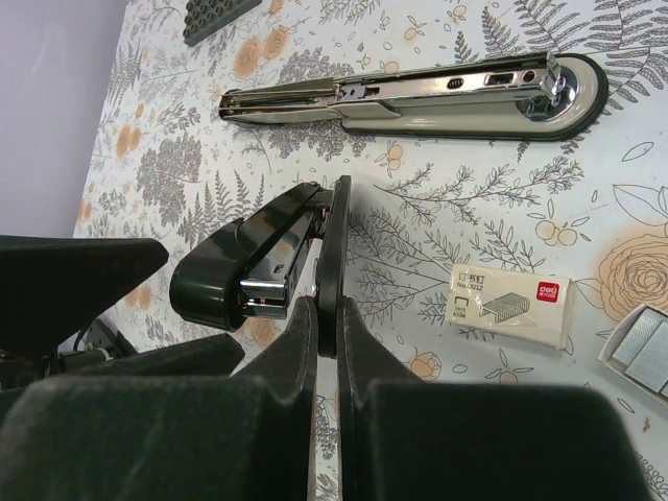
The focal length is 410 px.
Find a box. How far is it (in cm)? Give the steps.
Location: (502, 302)
Edges: (449, 297), (570, 314)
Apparent span = √((570 - 449)² + (314 - 297)²) = 122 px
Real span ≈ 5.4 cm
Depth = focal length × real span / apparent span = 410 × 5.4 / 122 = 18.1 cm
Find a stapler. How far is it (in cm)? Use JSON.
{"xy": [546, 96], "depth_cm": 18.6}
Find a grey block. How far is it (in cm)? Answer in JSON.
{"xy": [648, 367], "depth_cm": 15.8}
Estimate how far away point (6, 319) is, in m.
0.165
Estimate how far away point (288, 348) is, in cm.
9.6
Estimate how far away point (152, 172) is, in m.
0.494
